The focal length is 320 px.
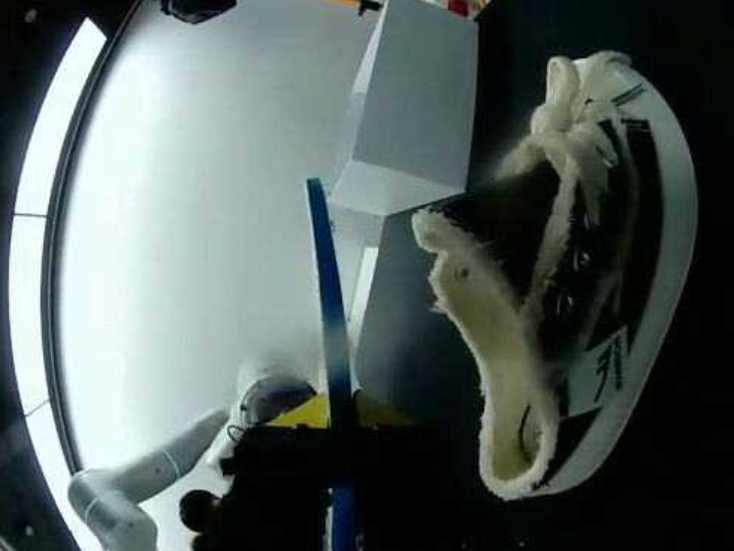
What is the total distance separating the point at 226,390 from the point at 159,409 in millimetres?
471

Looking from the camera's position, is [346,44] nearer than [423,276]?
No

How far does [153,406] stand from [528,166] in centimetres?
197.1

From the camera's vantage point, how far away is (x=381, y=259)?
0.683 meters

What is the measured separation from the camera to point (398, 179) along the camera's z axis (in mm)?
373

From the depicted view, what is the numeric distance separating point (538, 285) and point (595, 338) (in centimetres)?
3.9

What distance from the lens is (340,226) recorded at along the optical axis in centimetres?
153.5

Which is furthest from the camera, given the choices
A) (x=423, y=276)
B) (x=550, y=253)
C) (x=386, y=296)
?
(x=386, y=296)

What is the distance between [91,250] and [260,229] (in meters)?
1.057

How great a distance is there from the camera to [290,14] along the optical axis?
4.411ft

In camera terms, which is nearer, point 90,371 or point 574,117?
point 574,117

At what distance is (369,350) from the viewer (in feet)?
2.116

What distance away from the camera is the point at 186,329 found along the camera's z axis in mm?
1418

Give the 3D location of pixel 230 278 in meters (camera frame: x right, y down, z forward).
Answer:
(-0.668, 0.012, 1.450)

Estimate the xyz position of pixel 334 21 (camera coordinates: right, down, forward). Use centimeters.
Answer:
(-15.9, -148.6, 138.7)

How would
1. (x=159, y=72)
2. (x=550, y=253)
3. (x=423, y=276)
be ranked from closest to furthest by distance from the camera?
(x=550, y=253)
(x=423, y=276)
(x=159, y=72)

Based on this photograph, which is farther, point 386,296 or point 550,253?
point 386,296

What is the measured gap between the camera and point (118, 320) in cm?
133.8

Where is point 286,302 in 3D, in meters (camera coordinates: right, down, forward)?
(-0.397, 0.132, 1.514)

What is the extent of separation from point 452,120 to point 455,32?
15.3 cm

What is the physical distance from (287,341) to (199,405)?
64.2 cm

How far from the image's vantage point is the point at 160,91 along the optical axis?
1269 mm

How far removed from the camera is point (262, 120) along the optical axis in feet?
4.607
